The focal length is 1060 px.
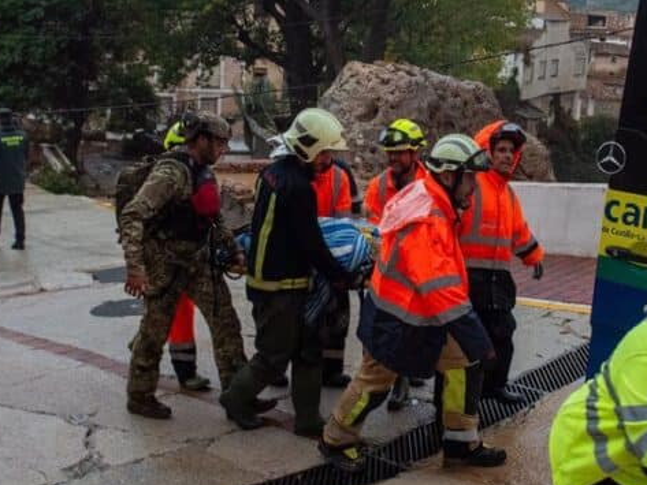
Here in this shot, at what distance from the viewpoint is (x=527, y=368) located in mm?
6774

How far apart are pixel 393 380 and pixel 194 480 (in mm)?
1030

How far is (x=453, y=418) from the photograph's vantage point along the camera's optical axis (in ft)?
17.0

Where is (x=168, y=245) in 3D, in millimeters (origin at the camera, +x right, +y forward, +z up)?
(-816, 5715, -11)

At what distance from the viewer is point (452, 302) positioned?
4.64 m

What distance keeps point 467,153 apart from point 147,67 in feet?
99.6

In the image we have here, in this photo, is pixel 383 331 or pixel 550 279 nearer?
pixel 383 331

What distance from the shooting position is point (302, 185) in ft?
17.2

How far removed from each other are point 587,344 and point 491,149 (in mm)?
2282

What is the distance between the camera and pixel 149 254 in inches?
224

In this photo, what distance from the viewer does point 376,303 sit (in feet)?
15.7

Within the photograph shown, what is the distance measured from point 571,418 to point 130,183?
11.7 ft

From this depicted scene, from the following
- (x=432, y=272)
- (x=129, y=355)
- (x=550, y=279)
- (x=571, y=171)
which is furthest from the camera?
(x=571, y=171)

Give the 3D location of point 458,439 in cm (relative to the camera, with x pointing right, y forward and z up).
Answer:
(66, 519, -96)

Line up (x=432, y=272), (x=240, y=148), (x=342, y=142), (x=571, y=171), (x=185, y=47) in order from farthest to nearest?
(x=240, y=148), (x=185, y=47), (x=571, y=171), (x=342, y=142), (x=432, y=272)

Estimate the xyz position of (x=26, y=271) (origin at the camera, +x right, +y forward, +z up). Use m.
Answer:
(-2.87, 10.56, -0.27)

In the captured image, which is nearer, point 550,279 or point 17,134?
point 550,279

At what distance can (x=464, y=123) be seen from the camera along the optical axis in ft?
42.7

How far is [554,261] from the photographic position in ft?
33.7

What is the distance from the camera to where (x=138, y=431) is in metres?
5.68

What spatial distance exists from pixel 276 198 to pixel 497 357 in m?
1.51

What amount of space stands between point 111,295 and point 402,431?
411cm

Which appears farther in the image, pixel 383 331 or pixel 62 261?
pixel 62 261
